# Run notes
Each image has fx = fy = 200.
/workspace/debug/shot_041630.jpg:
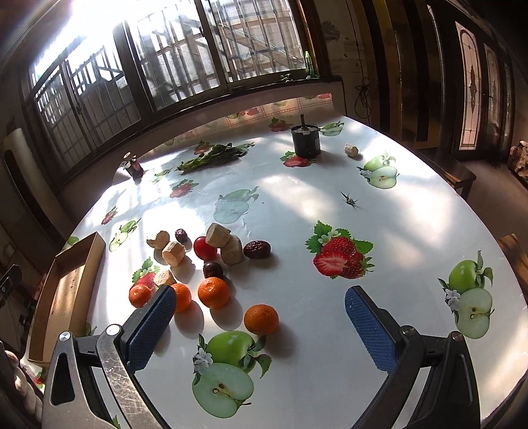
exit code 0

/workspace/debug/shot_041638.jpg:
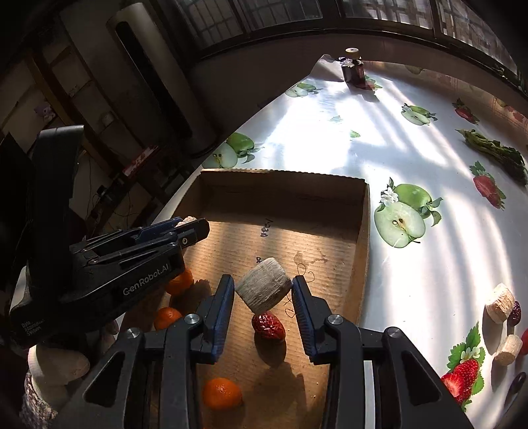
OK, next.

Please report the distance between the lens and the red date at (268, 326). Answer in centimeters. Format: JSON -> {"estimate_cm": 14.4}
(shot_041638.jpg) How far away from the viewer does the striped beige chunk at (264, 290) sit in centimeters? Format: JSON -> {"estimate_cm": 11.0}
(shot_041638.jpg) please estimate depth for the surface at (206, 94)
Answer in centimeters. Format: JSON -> {"estimate_cm": 153.7}
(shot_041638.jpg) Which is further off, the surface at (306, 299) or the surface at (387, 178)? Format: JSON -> {"estimate": "surface at (387, 178)"}
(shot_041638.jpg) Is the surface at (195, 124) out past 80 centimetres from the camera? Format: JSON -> {"estimate": true}
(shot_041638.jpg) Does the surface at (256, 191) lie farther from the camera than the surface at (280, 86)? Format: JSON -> {"estimate": false}
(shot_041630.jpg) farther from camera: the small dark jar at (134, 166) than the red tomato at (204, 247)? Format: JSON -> {"estimate": true}
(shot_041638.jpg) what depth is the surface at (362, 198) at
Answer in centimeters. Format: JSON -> {"estimate_cm": 18.1}
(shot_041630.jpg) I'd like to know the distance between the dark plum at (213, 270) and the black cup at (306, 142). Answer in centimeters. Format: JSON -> {"estimate_cm": 30.9}
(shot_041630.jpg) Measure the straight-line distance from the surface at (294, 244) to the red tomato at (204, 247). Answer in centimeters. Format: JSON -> {"estimate_cm": 11.1}
